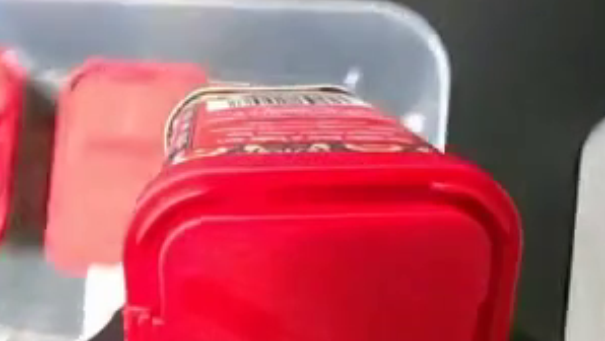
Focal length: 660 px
How far away from the viewer does pixel <380, 187> sit?
A. 32.2 centimeters B. 7.6 centimeters C. 3.7 centimeters D. 15.7 centimeters
Answer: B. 7.6 centimeters
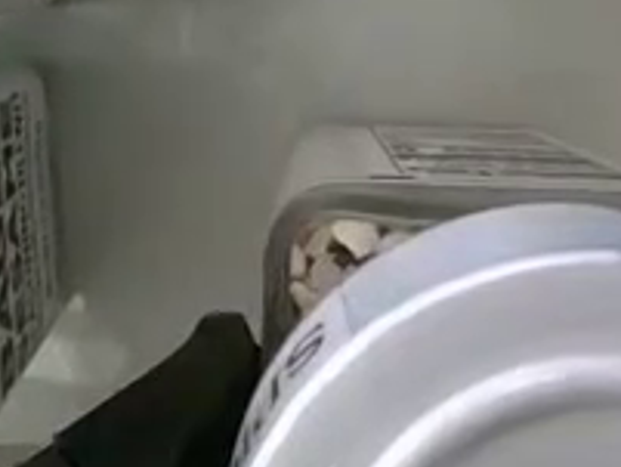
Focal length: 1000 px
How far away from the viewer does pixel <477, 341> sit?
A. 13.3 centimeters B. 6.1 centimeters C. 19.6 centimeters D. 9.0 centimeters
Answer: B. 6.1 centimeters
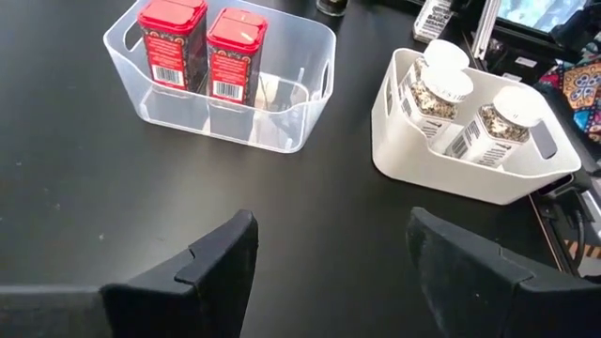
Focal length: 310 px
How far away from the viewer does pixel <69, 136> sit?
A. 15.3 centimeters B. 8.5 centimeters C. 27.8 centimeters D. 50.3 centimeters
Answer: C. 27.8 centimeters
